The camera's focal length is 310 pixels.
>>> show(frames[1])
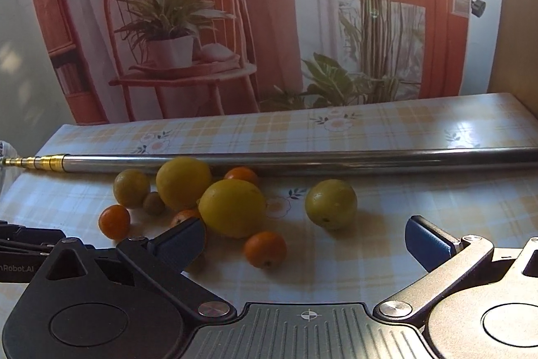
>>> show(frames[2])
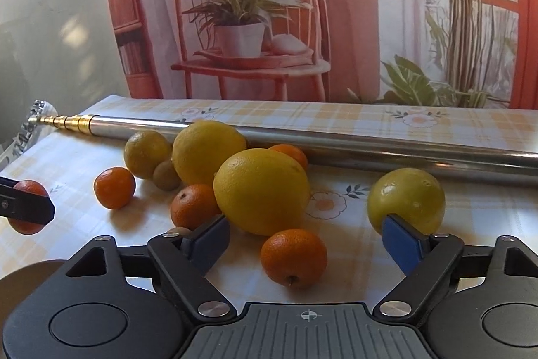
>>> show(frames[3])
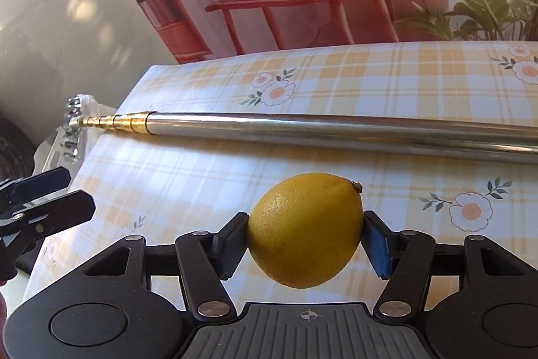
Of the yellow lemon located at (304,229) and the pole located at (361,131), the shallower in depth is the yellow lemon.
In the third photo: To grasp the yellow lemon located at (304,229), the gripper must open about 4.6cm.
